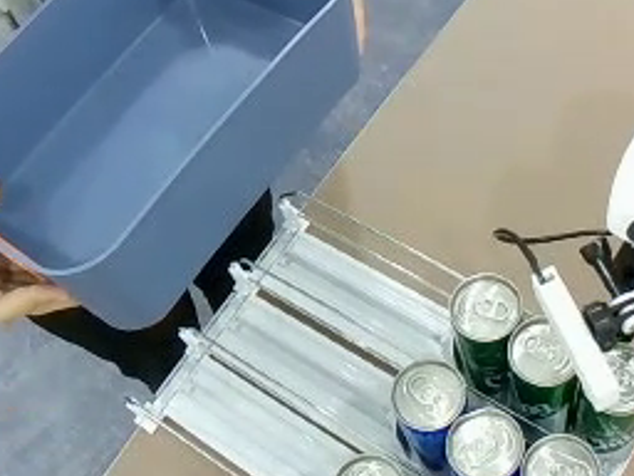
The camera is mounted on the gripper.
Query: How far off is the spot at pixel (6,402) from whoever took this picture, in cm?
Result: About 186.0cm.
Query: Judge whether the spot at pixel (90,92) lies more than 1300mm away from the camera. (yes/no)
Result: No.
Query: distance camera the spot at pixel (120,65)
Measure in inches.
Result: About 26.0in.
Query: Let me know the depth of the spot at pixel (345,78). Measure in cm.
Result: About 59.2cm.
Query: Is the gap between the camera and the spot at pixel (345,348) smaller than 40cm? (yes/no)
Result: No.
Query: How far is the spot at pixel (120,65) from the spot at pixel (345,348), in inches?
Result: About 12.0in.
